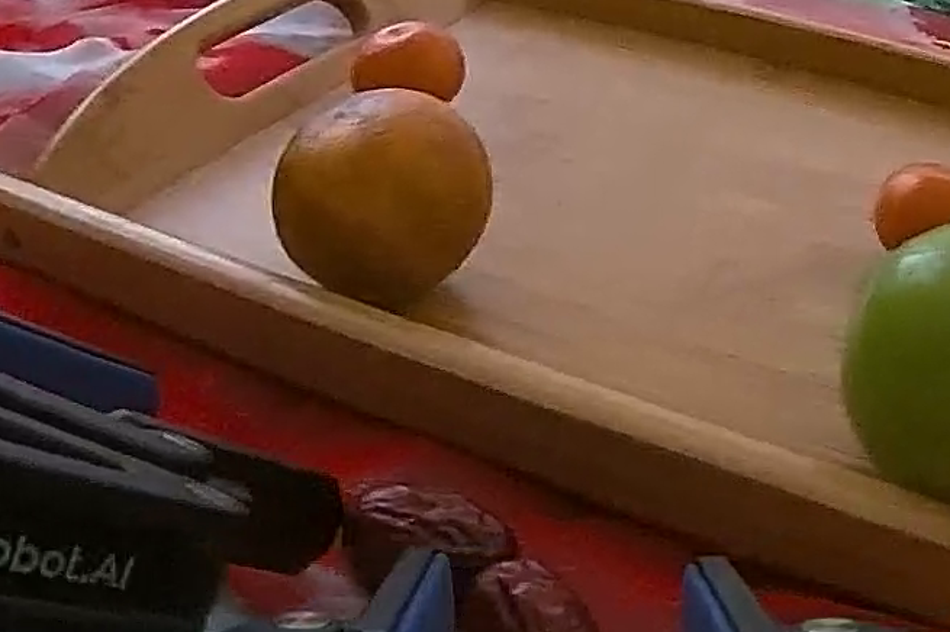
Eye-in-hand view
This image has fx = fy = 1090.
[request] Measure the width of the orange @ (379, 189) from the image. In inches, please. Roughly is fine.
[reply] About 2 inches, judging by the image.
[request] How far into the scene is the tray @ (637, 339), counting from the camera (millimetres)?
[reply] Roughly 258 millimetres.
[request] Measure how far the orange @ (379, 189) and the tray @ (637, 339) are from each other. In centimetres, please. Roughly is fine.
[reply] Straight line: 7 centimetres.
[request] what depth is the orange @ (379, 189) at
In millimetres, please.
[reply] That's 233 millimetres.
